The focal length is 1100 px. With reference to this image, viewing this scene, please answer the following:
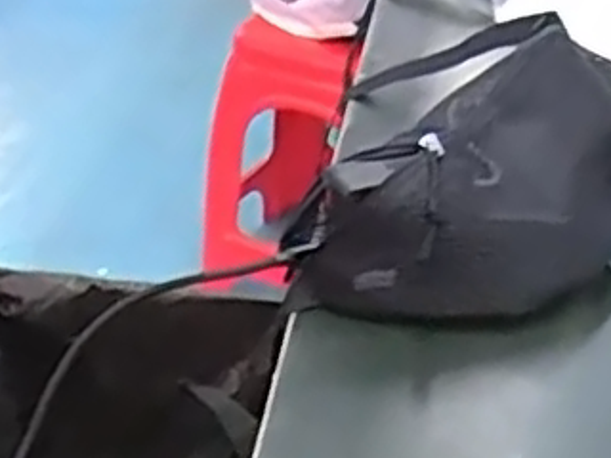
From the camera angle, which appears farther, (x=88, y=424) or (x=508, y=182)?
(x=88, y=424)

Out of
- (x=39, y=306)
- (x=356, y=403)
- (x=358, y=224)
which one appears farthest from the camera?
(x=39, y=306)

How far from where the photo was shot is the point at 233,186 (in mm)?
1759

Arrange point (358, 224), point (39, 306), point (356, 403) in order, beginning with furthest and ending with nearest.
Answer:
point (39, 306), point (358, 224), point (356, 403)

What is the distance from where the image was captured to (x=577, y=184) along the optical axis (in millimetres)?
604

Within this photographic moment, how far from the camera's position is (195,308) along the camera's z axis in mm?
872

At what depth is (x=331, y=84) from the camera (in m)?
1.573

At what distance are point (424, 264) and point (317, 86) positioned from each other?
40.73 inches

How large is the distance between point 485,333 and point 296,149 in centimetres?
137.1

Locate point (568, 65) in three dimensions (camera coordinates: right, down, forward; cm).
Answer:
(16.9, -10.5, 69.2)

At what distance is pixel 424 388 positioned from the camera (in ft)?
1.795

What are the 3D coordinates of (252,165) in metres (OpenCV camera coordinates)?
(-0.090, -0.114, 1.984)

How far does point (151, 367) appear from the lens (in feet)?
2.898

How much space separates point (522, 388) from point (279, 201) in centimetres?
143.7

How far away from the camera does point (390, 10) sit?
1070 millimetres

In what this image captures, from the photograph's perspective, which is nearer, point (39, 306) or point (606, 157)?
point (606, 157)

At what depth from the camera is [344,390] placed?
54.0 centimetres

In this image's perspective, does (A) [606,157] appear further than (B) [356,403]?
Yes

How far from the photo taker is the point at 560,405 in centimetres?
52.8

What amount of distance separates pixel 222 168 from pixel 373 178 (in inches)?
44.91

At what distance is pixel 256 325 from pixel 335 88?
30.35 inches

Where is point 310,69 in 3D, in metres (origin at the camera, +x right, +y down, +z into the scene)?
(0.009, -0.228, 1.582)

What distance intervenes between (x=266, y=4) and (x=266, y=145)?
1.072ft
